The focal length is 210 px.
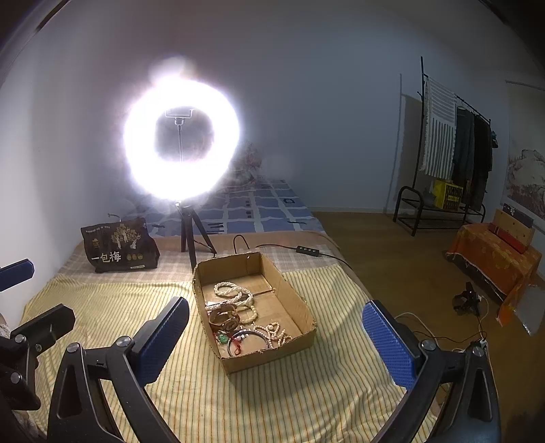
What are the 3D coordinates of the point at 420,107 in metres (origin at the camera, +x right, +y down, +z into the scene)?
(1.613, -1.422, 1.546)

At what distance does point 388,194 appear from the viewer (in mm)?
1990

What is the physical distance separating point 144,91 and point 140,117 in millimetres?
1057

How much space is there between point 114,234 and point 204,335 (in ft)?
1.251

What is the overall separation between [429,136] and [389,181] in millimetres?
697

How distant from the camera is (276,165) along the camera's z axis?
5.698ft

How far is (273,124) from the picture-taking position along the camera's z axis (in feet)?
5.135

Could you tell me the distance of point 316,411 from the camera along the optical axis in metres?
0.223

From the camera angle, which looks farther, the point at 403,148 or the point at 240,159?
the point at 403,148

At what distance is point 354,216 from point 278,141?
100.1 cm

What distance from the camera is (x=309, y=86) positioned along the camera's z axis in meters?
1.429

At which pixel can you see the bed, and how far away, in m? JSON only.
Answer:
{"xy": [102, 307], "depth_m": 0.358}

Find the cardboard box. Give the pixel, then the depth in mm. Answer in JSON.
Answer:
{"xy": [300, 303], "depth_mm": 370}

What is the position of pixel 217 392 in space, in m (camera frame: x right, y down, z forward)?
(-0.088, 0.240, 0.250)

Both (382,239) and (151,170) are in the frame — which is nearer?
(151,170)

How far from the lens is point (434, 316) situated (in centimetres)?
75.9

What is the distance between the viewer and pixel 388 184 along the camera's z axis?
1.935m

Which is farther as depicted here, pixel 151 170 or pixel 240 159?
pixel 240 159

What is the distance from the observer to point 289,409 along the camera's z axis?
22.9 centimetres
